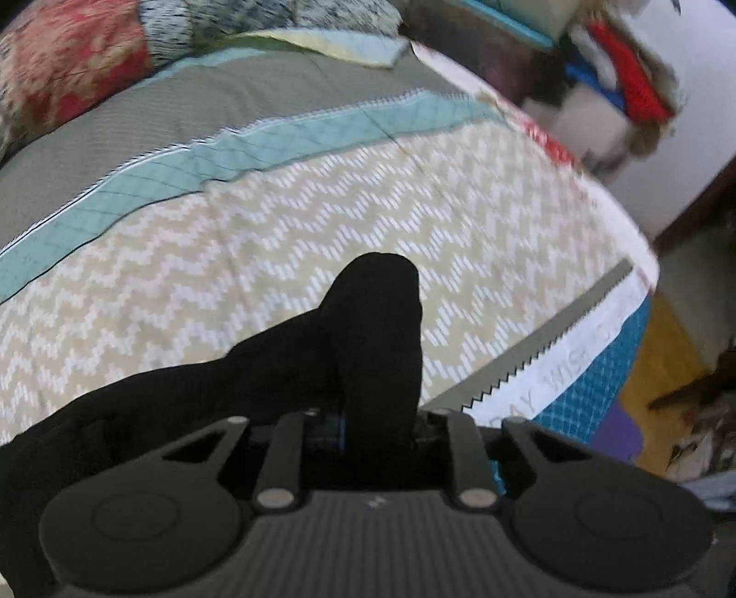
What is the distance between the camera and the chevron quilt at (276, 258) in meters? 0.231 m
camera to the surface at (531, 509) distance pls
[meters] 0.053 m
